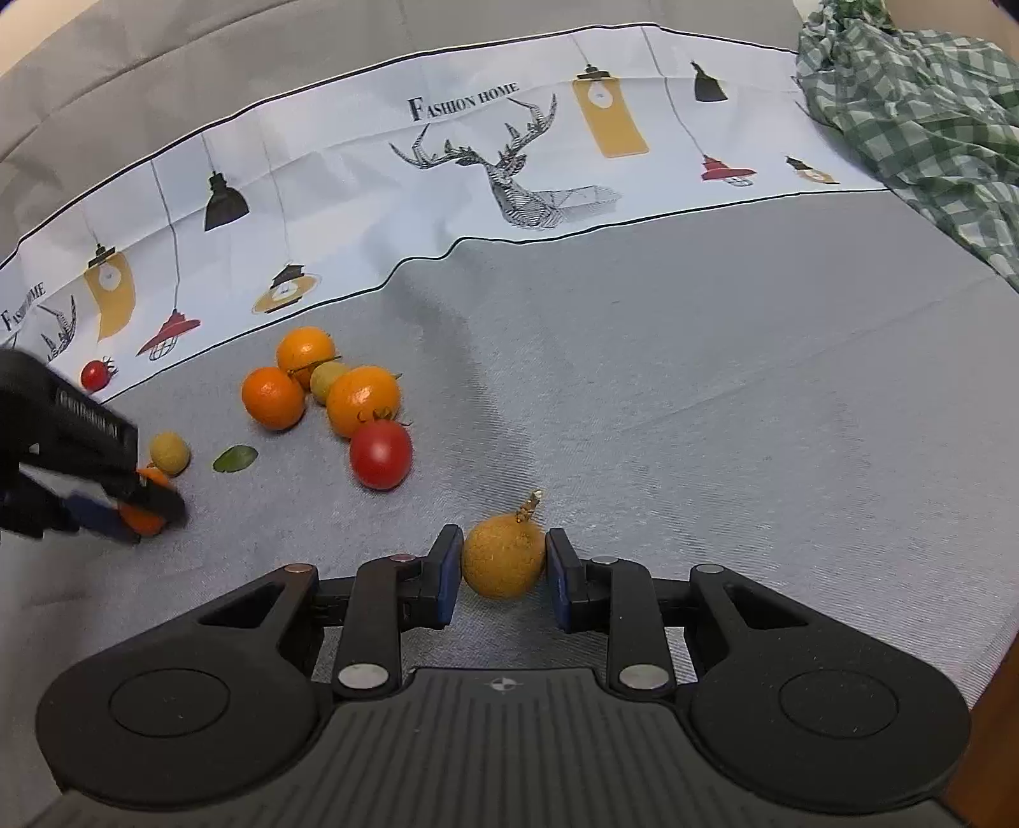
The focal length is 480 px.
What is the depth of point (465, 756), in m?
0.043
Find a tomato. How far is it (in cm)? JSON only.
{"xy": [380, 446], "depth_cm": 21.0}
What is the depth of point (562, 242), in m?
0.354
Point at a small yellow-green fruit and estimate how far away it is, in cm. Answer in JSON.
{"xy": [167, 449], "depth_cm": 23.8}
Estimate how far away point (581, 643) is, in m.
0.153
